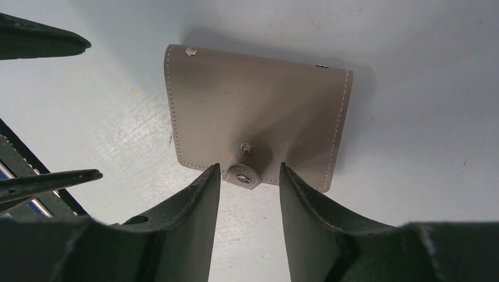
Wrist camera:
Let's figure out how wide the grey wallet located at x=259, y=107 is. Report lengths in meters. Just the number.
0.102
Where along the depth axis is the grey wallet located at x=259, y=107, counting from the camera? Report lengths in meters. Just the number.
0.141
